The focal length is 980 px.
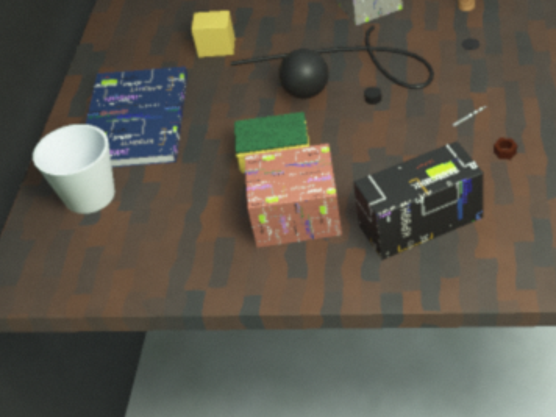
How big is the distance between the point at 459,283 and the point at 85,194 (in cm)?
45.9

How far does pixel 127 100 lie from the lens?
1.359 meters

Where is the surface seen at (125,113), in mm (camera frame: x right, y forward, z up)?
(-199, 1341, 126)

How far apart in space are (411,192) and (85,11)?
0.779 meters

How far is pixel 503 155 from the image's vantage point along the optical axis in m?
1.197

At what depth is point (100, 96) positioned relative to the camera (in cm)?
137.3

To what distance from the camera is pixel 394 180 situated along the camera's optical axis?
1.097 m

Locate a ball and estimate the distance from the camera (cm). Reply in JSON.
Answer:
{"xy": [303, 74], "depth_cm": 128.5}

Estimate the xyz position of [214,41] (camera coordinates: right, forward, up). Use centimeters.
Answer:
(-8.7, 140.6, 23.5)

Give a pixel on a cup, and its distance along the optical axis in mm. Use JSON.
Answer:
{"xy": [72, 156], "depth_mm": 1255}

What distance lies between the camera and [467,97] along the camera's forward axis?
129.2 cm

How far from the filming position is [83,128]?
1.232 meters

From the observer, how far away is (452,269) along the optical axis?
109.4 cm

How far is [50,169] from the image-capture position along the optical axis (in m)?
1.233

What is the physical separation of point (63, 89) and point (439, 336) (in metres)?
0.815
